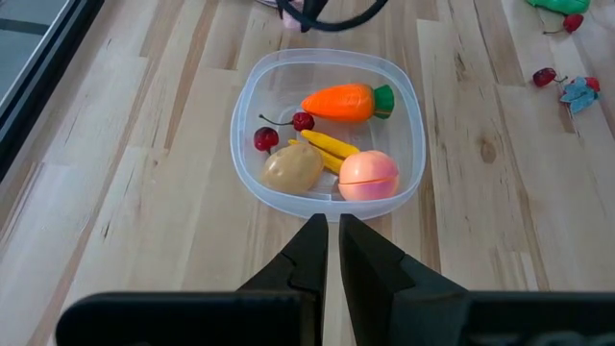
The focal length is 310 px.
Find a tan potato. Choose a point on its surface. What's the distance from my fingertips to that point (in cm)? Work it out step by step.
Where the fingertips would meet: at (339, 230), depth ≈ 11.0 cm
Tan potato: at (293, 167), depth ≈ 27.3 cm
Forward = object depth - fingertip depth = 27.3 - 11.0 = 16.3 cm
Right of the fingertips ≈ -2.5 cm
Down from the fingertips ≈ -2.7 cm
Total distance = sqrt(forward^2 + right^2 + down^2) = sqrt(16.3^2 + (-2.5)^2 + (-2.7)^2) = 16.7 cm
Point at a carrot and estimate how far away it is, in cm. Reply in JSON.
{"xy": [346, 103], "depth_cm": 30.5}
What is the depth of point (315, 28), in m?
0.401
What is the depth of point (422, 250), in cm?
28.9
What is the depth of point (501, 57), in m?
0.411
